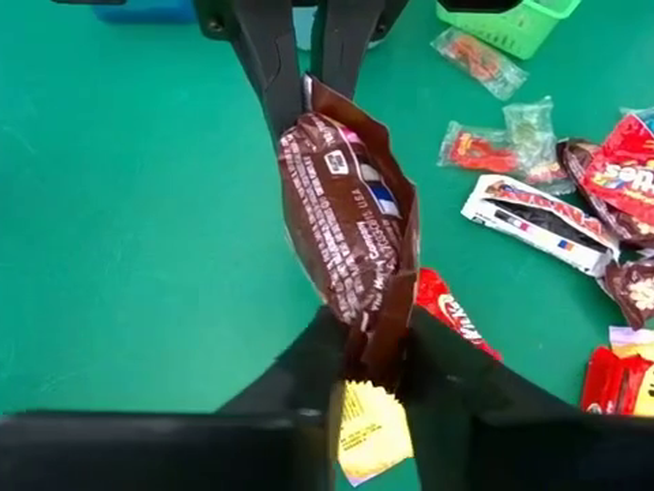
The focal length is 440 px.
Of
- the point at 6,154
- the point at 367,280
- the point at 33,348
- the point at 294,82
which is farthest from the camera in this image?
the point at 6,154

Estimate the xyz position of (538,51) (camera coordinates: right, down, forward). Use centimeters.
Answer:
(17.8, -16.4, 37.7)

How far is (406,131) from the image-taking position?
0.344m

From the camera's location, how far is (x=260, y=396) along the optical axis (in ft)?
0.205

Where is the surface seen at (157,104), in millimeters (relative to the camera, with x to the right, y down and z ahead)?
(-138, -115, 355)

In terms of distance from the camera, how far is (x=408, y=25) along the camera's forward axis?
0.389 m

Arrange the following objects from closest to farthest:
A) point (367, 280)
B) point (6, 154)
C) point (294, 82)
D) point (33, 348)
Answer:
point (367, 280) → point (294, 82) → point (33, 348) → point (6, 154)

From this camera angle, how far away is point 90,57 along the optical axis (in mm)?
375

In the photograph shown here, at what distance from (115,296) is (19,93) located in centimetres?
21.0

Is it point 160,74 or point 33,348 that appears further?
point 160,74

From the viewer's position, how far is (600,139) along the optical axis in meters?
0.342

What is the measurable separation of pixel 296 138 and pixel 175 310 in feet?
0.661

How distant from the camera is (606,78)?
36.6cm

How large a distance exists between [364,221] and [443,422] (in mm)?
46

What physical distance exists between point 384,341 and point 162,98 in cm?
33.6

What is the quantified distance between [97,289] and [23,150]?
0.140 metres

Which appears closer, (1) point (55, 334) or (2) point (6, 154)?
(1) point (55, 334)

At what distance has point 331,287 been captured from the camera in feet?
0.311

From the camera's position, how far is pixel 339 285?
0.094 meters

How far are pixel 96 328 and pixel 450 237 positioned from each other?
24.5 cm

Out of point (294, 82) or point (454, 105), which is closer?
point (294, 82)

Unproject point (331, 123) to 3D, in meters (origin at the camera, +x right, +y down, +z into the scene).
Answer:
(0.001, -0.033, 0.121)

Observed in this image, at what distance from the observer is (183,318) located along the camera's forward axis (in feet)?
0.933
